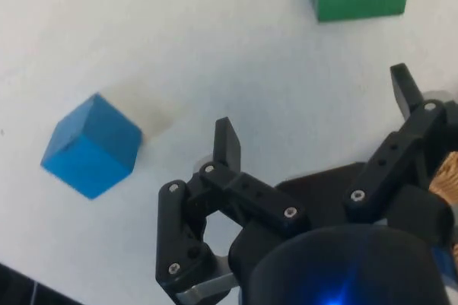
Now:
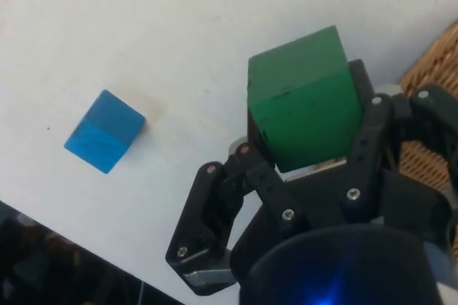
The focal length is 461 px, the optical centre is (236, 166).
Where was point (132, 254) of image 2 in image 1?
[80, 278]
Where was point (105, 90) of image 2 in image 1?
[97, 94]
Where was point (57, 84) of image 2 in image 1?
[27, 80]
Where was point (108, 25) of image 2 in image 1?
[122, 16]
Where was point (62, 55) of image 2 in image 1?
[44, 45]
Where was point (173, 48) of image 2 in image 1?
[202, 55]
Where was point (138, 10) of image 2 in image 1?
[169, 4]
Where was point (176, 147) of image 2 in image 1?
[172, 165]
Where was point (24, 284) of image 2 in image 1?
out of view
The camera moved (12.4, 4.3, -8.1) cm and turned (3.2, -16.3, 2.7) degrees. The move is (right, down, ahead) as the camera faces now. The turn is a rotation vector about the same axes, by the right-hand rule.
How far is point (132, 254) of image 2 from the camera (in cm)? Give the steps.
In image 1: (80, 278)
Lens distortion: small
Corrected for the turn = (80, 278) rotated by (-3.2, 16.3, -2.7) degrees = (221, 303)
Disparity in x = 221 - 132 = 89 px
Pixels from centre = 221 - 236 = -15 px
Depth = (focal length * move right - pixels from centre * move ahead) / disparity = (461 * 12.4 - (-15) * (-8.1)) / 89 = (5716.4 - 121.5) / 89 = 5594.9 / 89 = 62.9 cm
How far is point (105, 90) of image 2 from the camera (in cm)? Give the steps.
In image 1: (97, 94)
Lens distortion: small
Corrected for the turn = (97, 94) rotated by (-3.2, 16.3, -2.7) degrees = (230, 126)
Disparity in x = 230 - 105 = 125 px
Pixels from centre = 230 - 236 = -6 px
Depth = (focal length * move right - pixels from centre * move ahead) / disparity = (461 * 12.4 - (-6) * (-8.1)) / 125 = (5716.4 - 48.6) / 125 = 5667.8 / 125 = 45.3 cm
